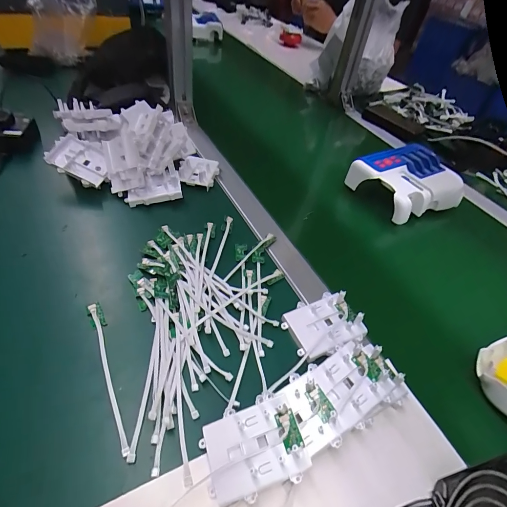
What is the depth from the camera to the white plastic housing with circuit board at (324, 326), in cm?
37.4
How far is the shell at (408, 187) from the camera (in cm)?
57.4
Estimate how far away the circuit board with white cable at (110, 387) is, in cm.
32.4
